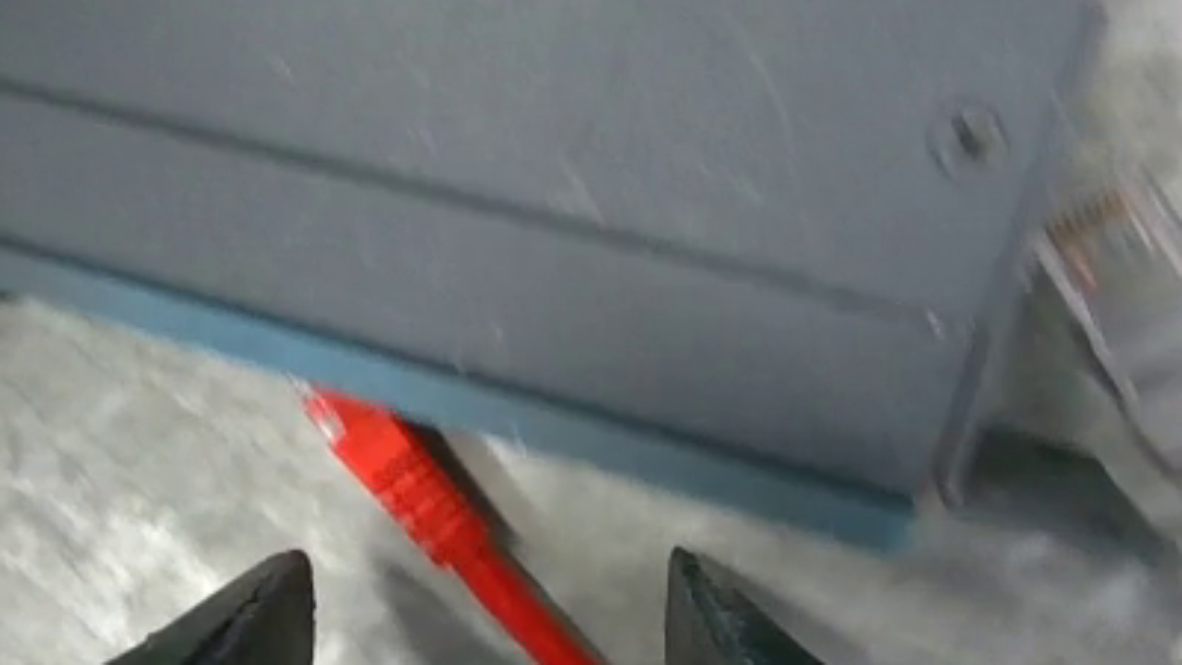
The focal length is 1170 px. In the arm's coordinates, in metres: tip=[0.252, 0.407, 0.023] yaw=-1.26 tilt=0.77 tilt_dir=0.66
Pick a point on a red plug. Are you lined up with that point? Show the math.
Red plug: pixel (397, 468)
Spot straight below the gripper: (499, 572)
Gap right in the image ≈ -0.012 m
Gap up in the image ≈ 0.013 m
Image right, in the arm's axes = (cos(yaw), sin(yaw)) = (cos(-1.26), sin(-1.26)) = (0.306, -0.952)
Image up, in the arm's axes = (-sin(yaw), cos(yaw)) = (0.952, 0.306)
Move = gap right × image right + gap up × image up = -0.012 × (0.306, -0.952) + 0.013 × (0.952, 0.306) = (0.009, 0.015) m
New position = tip + move = (0.252, 0.407) + (0.009, 0.015) = (0.261, 0.422) m
Length of the move = √(0.009² + 0.015²) = 0.017 m
Lined up (within 0.02 m)? 0.017 < 0.02, so yes
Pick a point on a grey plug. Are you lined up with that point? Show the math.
Grey plug: pixel (1168, 344)
Spot straight below the gripper: (499, 572)
Gap right in the image ≈ 0.078 m
Gap up in the image ≈ 0.032 m
Image right, in the arm's axes = (cos(yaw), sin(yaw)) = (cos(-1.26), sin(-1.26)) = (0.306, -0.952)
Image up, in the arm's axes = (-sin(yaw), cos(yaw)) = (0.952, 0.306)
Move = gap right × image right + gap up × image up = 0.078 × (0.306, -0.952) + 0.032 × (0.952, 0.306) = (0.054, -0.064) m
New position = tip + move = (0.252, 0.407) + (0.054, -0.064) = (0.306, 0.343) m
Length of the move = √(0.054² + (-0.064)²) = 0.084 m
Lined up (within 0.02 m)? 0.084 ≥ 0.02, so no
